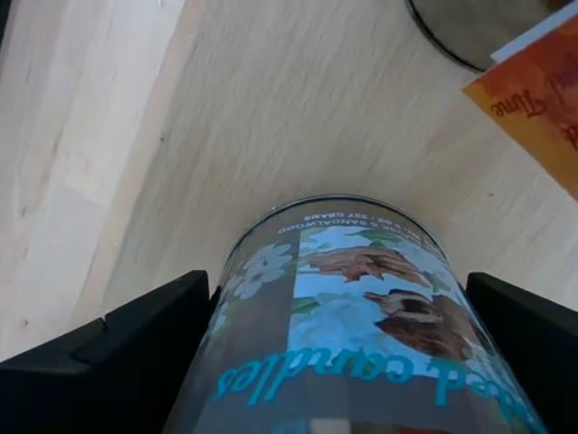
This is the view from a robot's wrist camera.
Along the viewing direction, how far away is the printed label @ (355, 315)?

6.6 cm

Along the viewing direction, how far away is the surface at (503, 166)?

11.7 cm

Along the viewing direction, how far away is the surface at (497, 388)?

6.0 cm

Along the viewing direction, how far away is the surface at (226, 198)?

13.3 cm

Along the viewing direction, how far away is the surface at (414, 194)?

12.6 cm

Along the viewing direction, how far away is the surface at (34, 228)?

28.5 cm

